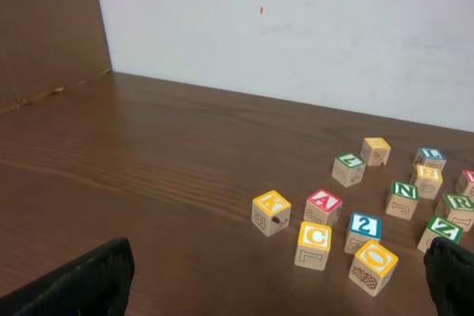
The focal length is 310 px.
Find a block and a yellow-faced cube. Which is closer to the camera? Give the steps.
Block: at (375, 260), depth ≈ 26.5 cm
Yellow-faced cube: at (375, 151), depth ≈ 43.3 cm
Compare the depths: 26.5 < 43.3
Answer: block
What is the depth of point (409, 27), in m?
0.516
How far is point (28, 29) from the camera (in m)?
0.516
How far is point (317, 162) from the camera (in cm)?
44.3
